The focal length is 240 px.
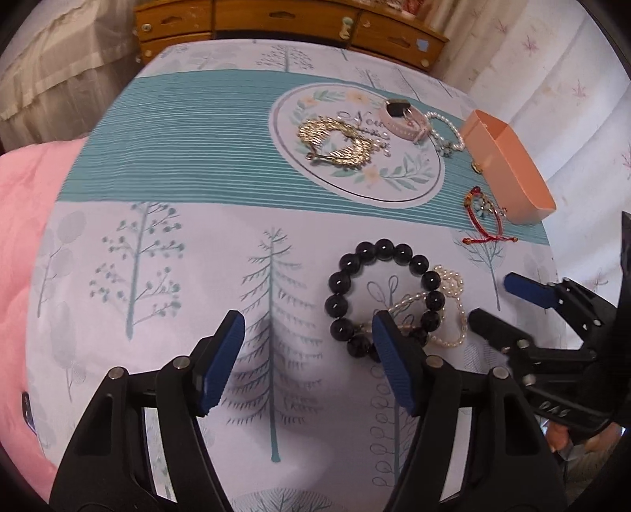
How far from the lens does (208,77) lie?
246mm

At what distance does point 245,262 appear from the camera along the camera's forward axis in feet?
0.532

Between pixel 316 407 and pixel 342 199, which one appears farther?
pixel 342 199

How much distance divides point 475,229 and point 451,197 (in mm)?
43

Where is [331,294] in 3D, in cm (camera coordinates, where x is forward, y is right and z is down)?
(16.4, 1.5, 3.1)

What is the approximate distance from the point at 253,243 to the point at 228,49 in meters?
0.369

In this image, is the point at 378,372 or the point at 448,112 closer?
the point at 378,372

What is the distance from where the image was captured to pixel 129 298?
13.5 cm

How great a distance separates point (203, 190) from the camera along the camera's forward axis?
0.178m

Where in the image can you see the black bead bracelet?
(385, 297)

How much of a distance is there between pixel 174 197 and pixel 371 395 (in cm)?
21.0

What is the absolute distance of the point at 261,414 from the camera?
0.408 feet

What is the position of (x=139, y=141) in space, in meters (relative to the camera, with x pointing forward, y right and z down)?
(0.188, -0.177, -0.111)

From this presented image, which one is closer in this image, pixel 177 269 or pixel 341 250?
pixel 177 269

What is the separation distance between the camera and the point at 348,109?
253mm

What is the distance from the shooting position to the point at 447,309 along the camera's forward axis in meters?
0.174

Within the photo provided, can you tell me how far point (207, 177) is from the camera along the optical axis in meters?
0.184

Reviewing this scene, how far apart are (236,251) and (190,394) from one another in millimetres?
112
